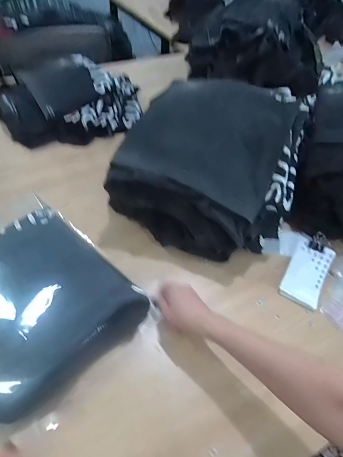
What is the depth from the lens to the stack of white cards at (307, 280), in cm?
62.5
